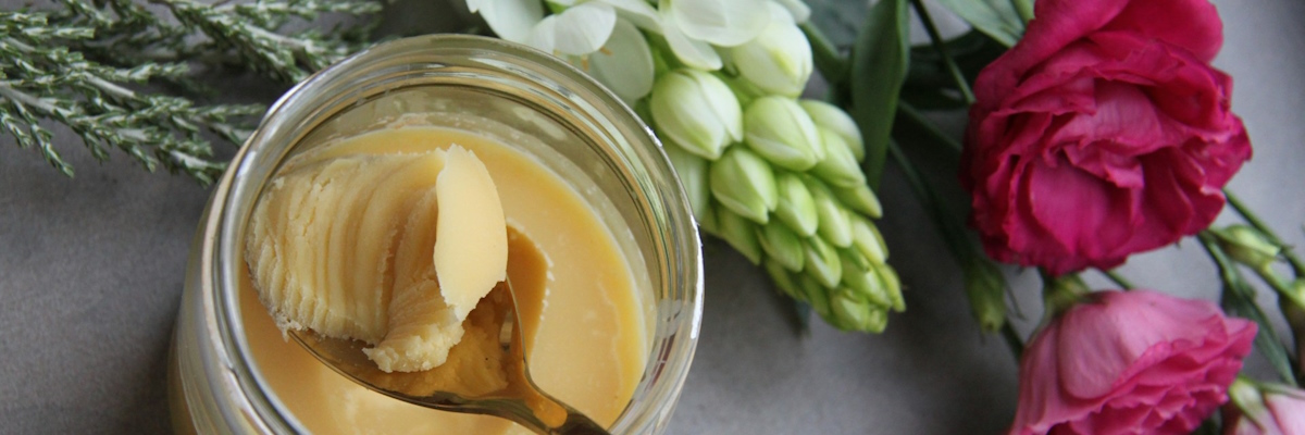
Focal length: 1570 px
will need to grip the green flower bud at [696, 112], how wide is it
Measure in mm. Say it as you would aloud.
fourteen millimetres
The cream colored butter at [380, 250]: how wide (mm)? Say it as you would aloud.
thirty-eight millimetres
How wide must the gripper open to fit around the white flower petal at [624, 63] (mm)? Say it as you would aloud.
twelve millimetres
